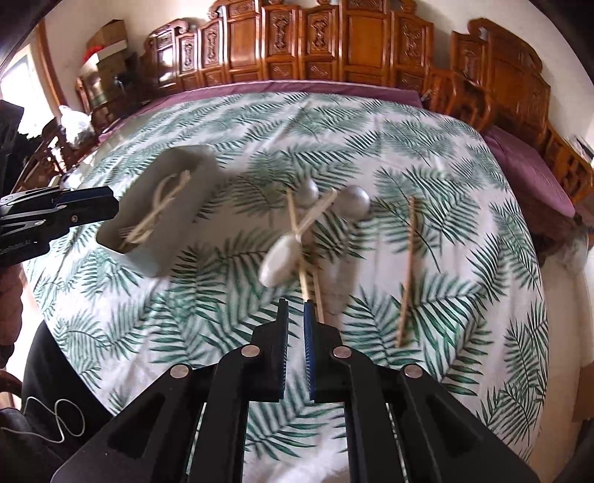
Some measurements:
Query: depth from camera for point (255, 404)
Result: It's roughly 16.7 cm from the lens.
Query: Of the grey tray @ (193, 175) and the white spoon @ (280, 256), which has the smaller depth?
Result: The white spoon, it seems.
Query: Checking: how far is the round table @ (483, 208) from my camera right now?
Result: The camera is 27.1 cm from the round table @ (483, 208).
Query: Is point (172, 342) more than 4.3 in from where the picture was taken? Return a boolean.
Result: True
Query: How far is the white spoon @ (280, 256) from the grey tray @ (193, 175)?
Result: About 16.4 cm apart.
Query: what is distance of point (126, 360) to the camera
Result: 18.8 cm, roughly.
